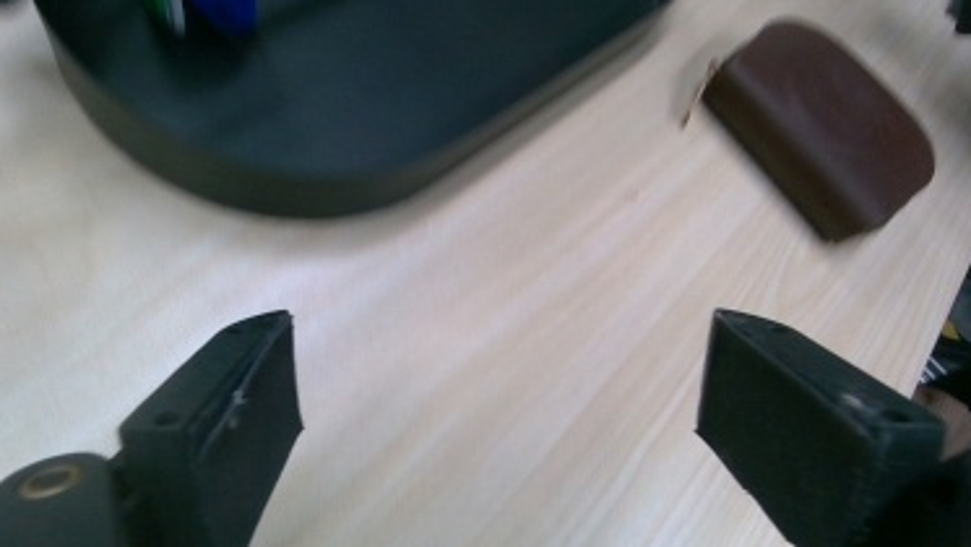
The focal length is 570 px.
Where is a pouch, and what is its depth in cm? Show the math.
Pixel: (823, 123)
Opposite edges: (740, 49), (900, 209)
Span in pixels = sqrt((900 - 740)**2 + (209 - 49)**2) = 226 px
Actual span ~ 10.1 cm
Depth = focal length * actual span / span in pixels = 570 * 10.1 / 226 = 25.5 cm
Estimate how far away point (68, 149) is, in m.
0.17
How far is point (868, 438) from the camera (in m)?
0.06
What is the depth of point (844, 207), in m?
0.25
